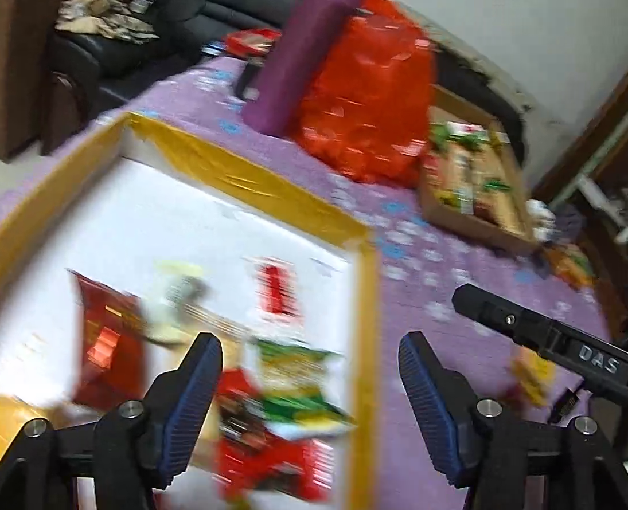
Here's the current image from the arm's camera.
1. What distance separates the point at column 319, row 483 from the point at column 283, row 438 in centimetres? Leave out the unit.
3.7
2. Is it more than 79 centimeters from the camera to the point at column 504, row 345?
No.
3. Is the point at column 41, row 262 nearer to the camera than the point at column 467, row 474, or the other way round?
point at column 467, row 474
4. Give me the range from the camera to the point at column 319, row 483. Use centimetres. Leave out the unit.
17.0
